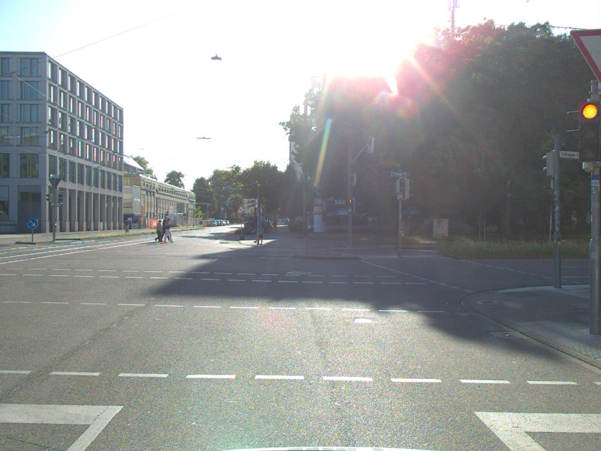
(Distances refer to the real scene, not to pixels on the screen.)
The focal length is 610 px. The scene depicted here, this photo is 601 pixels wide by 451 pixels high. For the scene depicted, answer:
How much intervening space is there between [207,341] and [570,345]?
4828mm

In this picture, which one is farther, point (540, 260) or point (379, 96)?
point (379, 96)

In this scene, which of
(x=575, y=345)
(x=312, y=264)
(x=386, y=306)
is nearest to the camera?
(x=575, y=345)

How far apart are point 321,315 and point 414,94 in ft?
115

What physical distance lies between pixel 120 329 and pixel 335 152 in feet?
126

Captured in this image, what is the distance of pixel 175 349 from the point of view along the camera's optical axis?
24.6ft

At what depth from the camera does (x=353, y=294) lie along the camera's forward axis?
1374 cm

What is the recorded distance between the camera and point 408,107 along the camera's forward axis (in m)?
43.6

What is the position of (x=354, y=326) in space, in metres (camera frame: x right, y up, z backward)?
(0.84, -1.50, -9.47)

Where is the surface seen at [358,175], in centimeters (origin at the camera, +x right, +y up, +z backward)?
(423, 349, -4458)

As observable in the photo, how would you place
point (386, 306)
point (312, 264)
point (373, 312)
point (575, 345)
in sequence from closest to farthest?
point (575, 345) < point (373, 312) < point (386, 306) < point (312, 264)

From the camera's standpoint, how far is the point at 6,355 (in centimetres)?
702

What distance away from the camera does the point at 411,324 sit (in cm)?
968

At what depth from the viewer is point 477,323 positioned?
1005 cm

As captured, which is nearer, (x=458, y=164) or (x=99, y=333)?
(x=99, y=333)

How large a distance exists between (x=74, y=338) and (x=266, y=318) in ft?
10.1

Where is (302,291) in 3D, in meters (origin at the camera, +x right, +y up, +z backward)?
(0.05, -1.47, -14.26)

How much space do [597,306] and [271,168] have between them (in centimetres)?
6585

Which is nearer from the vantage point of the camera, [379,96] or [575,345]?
[575,345]

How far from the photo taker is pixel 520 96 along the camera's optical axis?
41449mm

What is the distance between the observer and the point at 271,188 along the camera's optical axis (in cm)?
7641

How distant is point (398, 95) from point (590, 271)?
26.9m

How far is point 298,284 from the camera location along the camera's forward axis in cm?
1566
